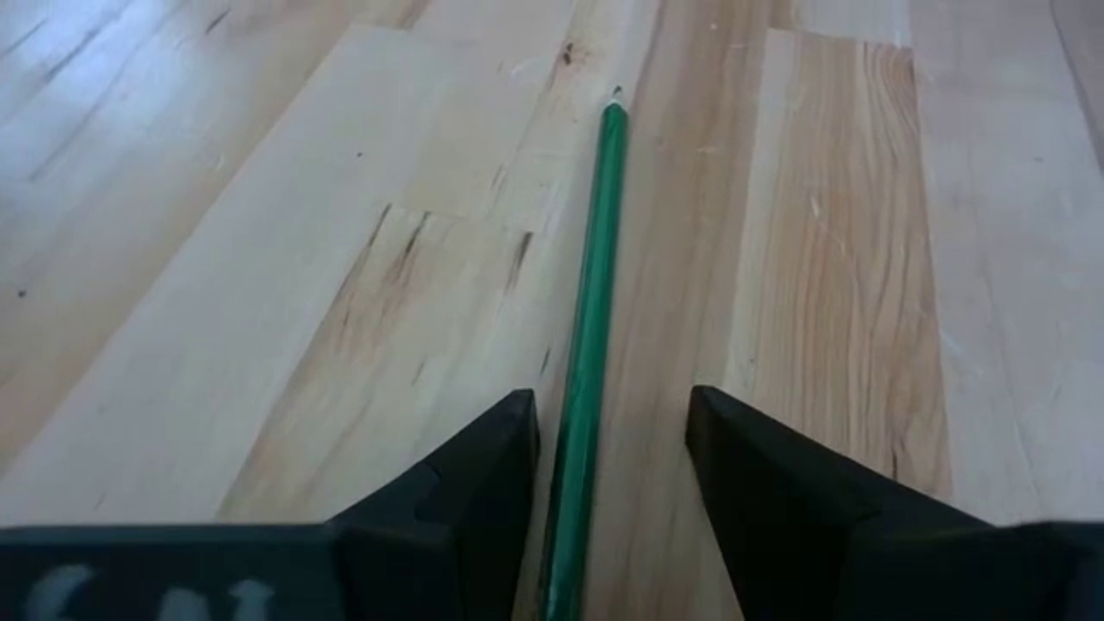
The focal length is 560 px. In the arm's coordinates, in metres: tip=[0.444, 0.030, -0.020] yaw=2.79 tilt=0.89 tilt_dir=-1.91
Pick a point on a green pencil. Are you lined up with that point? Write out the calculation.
Green pencil: pixel (589, 328)
Where the gripper would land if it went straight down: (609, 412)
Offset right in the picture ≈ -0.004 m
Offset up in the picture ≈ 0.013 m
Picture right, in the arm's axes = (cos(yaw), sin(yaw)) = (cos(2.79), sin(2.79)) = (-0.939, 0.344)
Picture up, in the arm's axes = (-sin(yaw), cos(yaw)) = (-0.344, -0.939)
Move = offset right * picture right + offset up * picture up = -0.004 * (-0.939, 0.344) + 0.013 * (-0.344, -0.939) = (-0.001, -0.014) m
Target = tip + move = (0.444, 0.030) + (-0.001, -0.014) = (0.443, 0.016) m
Length of the move = sqrt((-0.001)^2 + (-0.014)^2) = 0.014 m
Lined up (within 0.02 m)? 0.014 < 0.02, so yes
